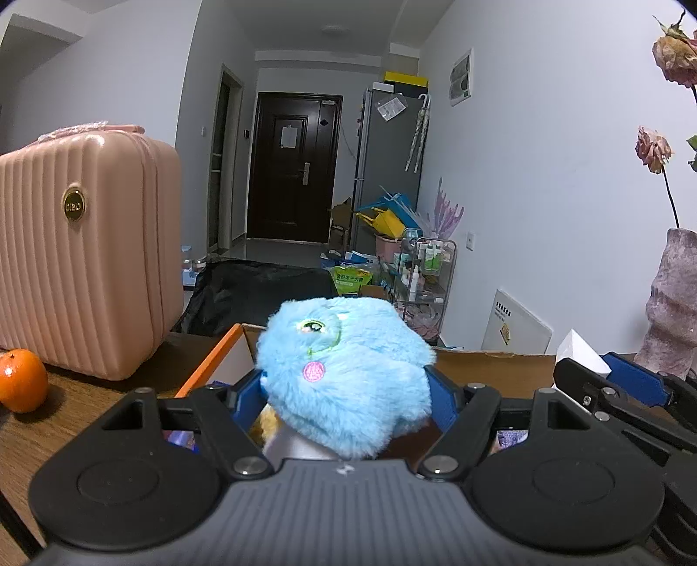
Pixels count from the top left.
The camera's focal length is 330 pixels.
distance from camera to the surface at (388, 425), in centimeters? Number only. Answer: 11.6
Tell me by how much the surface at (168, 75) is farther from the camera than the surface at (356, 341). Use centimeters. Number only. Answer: 169.3
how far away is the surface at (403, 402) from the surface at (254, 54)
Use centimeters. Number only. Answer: 471.8
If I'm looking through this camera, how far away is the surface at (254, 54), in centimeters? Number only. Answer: 336.5
